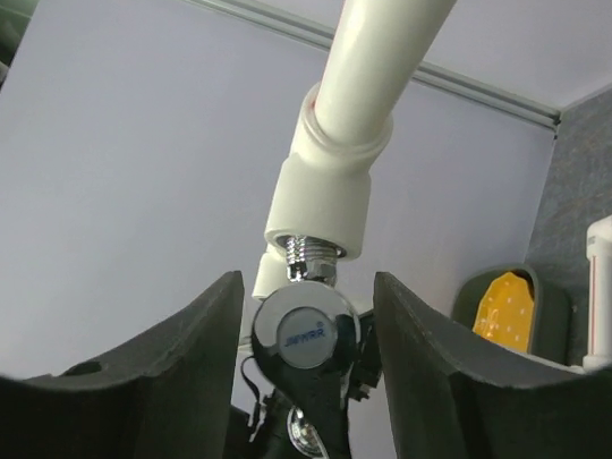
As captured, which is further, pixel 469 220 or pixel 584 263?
pixel 469 220

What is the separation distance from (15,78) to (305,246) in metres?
0.83

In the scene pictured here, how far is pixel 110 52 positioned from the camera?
30.54 inches

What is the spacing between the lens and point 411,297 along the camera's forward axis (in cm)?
11.6

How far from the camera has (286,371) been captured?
15.4cm

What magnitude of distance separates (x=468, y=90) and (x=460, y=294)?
0.36 meters

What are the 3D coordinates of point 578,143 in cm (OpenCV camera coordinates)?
(41.8, -13.2, 66.1)

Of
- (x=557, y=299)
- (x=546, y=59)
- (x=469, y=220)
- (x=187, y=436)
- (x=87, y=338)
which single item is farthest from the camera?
(x=469, y=220)

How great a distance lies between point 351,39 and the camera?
0.12 metres

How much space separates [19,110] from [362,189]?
0.81m

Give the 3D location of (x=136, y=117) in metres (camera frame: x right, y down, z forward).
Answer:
(-0.295, -0.196, 0.771)

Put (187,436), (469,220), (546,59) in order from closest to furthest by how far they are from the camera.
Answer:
(187,436)
(546,59)
(469,220)

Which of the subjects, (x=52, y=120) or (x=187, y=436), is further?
(x=52, y=120)

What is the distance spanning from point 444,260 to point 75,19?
0.78 m

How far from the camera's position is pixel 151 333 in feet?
0.31

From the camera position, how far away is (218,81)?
781 mm

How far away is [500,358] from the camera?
7.6 centimetres

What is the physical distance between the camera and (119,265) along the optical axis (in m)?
0.75

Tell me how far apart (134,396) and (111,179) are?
0.78 metres

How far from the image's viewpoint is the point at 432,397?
7.7 cm

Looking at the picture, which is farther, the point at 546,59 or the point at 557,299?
the point at 546,59

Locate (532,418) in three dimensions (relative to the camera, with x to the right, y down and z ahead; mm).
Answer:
(25, 21, 48)

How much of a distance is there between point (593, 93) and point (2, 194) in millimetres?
975
